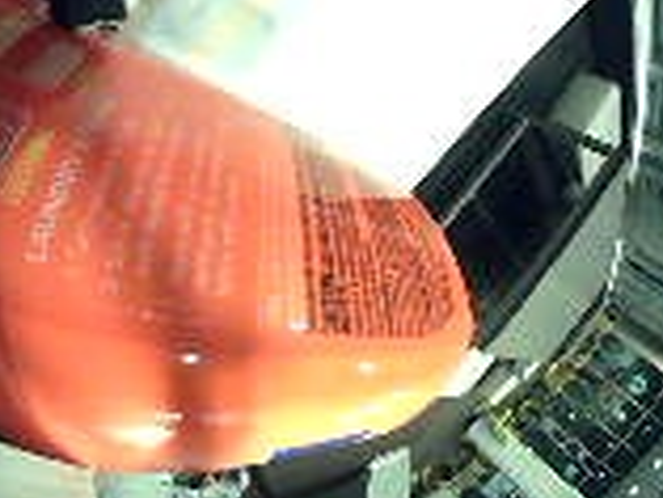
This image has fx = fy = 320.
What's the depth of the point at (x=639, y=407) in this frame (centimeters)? From the lens, the point at (x=639, y=407) is about 296.8 centimeters away.
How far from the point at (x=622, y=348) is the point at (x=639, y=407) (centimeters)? distance from the point at (x=639, y=407) to the point at (x=622, y=348) is roughly 100.7 centimeters
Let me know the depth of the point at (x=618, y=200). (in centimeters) In camera coordinates, the point at (x=618, y=200) has a depth of 98.0 centimeters.
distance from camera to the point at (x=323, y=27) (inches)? In this image, the depth of the point at (x=323, y=27) is roughly 10.4 inches.
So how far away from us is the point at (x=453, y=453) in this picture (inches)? The point at (x=453, y=453) has a depth from the camera of 165.0 inches.
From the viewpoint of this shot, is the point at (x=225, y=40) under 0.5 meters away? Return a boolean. True
